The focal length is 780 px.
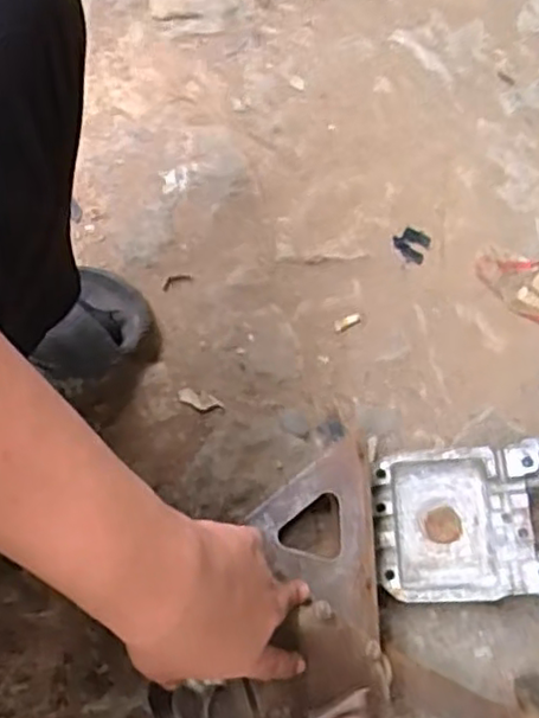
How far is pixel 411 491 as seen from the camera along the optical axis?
0.744 m

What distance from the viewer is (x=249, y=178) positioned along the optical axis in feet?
2.622

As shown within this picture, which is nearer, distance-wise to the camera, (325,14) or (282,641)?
(282,641)

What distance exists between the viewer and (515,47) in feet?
2.766

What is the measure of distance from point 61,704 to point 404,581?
0.327 metres

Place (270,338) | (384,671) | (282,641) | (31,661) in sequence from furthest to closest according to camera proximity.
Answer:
(270,338), (31,661), (384,671), (282,641)

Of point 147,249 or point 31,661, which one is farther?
point 147,249

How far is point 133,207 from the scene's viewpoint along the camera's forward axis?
78.7 centimetres

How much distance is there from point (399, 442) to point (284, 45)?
434 mm

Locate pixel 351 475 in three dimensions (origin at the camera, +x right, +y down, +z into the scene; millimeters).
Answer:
(69, 100, 671)

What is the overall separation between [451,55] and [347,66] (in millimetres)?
111

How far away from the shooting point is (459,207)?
2.685ft

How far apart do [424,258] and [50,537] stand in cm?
57.3

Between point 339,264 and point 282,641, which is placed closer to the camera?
point 282,641

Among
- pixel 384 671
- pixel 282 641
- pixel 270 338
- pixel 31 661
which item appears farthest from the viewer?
pixel 270 338

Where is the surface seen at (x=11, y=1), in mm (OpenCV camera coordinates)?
(-97, -134, 286)

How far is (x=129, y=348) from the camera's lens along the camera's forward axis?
2.422 feet

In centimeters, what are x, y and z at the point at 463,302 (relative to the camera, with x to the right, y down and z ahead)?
(19.5, -5.7, 80.3)

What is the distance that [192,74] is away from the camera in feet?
2.694

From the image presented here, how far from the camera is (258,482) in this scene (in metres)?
0.737

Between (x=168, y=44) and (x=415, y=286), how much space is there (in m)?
0.365

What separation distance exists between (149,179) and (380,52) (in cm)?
27.9

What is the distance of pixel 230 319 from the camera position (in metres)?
0.782
